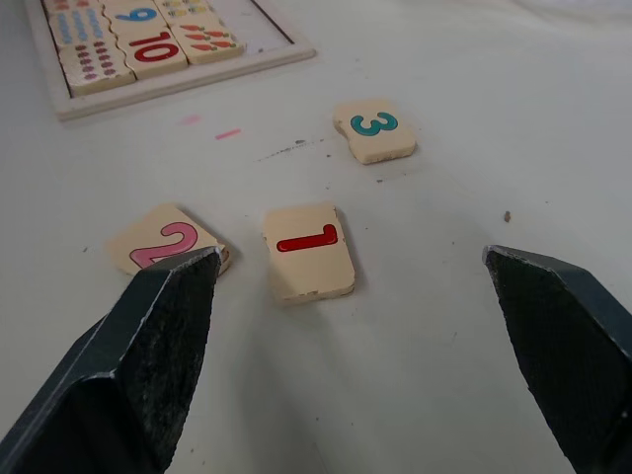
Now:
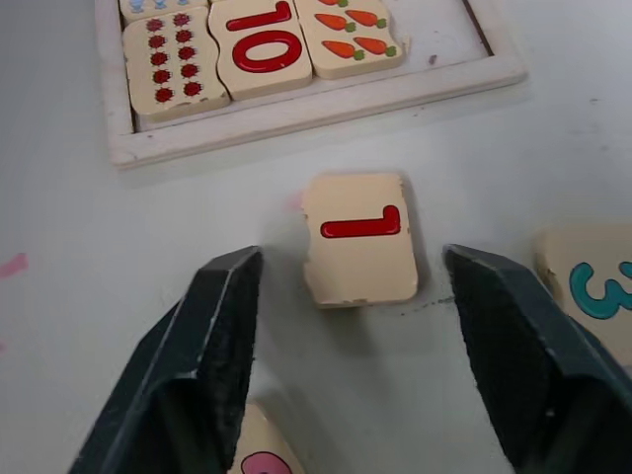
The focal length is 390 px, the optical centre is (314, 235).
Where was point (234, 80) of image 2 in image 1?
[136, 66]
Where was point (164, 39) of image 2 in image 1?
[88, 53]
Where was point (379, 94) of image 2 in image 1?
[229, 65]
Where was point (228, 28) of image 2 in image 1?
[130, 45]
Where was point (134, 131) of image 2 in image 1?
[71, 97]
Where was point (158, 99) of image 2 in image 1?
[86, 79]
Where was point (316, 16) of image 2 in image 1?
[185, 35]
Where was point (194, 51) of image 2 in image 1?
[108, 56]
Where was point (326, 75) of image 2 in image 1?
[195, 62]
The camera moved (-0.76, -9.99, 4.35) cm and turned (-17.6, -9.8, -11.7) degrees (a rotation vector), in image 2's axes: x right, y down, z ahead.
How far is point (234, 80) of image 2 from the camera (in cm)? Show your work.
Same point in image 1: (136, 66)
Lens distortion: small
Without the rotation = (136, 66) rotated by (17.6, 9.8, 11.7) degrees = (238, -121)
Shift in y = -121 − 80 = -201 px
Pixels from centre = -121 − 235 = -356 px
Depth = (focal length × move down − pixels from centre × move ahead) / shift = (390 × (-9.99) − (-356) × 4.35) / (-201) = (-3896.1 − (-1548.6)) / (-201) = -2347.5 / (-201) = 11.7 cm
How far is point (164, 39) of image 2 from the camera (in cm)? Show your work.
Same point in image 1: (88, 53)
Lens distortion: small
Without the rotation = (88, 53) rotated by (17.6, 9.8, 11.7) degrees = (188, -145)
Shift in y = -145 − 39 = -184 px
Pixels from centre = -145 − 235 = -380 px
Depth = (focal length × move down − pixels from centre × move ahead) / shift = (390 × (-9.99) − (-380) × 4.35) / (-184) = (-3896.1 − (-1653)) / (-184) = -2243.1 / (-184) = 12.2 cm
